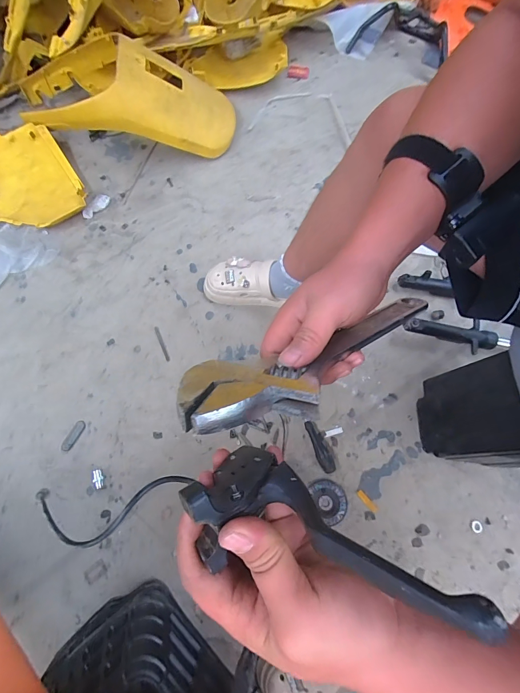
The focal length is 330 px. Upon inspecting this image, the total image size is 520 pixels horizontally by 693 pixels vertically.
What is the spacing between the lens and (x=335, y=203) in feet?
1.48

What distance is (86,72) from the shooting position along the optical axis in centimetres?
93.0

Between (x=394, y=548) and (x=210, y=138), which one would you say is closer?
(x=394, y=548)

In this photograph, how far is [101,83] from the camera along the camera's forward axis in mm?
966

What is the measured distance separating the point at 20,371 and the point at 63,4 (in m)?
1.13

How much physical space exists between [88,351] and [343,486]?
0.66 meters

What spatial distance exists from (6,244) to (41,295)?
18.1cm

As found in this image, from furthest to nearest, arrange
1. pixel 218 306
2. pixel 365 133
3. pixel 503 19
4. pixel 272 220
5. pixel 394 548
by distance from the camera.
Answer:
1. pixel 272 220
2. pixel 218 306
3. pixel 394 548
4. pixel 365 133
5. pixel 503 19

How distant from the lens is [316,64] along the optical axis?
3.774 ft

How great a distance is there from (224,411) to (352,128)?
1158 mm

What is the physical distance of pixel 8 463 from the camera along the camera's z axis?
0.70m

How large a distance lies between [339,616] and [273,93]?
130.4 centimetres

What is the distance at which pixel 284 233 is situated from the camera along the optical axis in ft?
3.00

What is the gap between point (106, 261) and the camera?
86.1 centimetres

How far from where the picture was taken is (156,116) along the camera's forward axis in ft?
2.73

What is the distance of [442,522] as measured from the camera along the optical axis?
71.8cm

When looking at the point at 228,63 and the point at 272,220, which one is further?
the point at 228,63

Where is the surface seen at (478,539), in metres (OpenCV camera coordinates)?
(0.441, 0.393, 0.714)

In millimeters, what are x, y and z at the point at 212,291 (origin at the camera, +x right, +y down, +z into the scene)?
(-120, -136, 811)

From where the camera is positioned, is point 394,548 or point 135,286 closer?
point 394,548

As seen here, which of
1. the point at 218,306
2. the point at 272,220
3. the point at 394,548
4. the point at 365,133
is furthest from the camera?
the point at 272,220

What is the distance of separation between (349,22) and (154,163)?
84.5cm

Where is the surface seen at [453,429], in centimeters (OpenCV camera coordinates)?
(34.5, 14.9, 62.4)
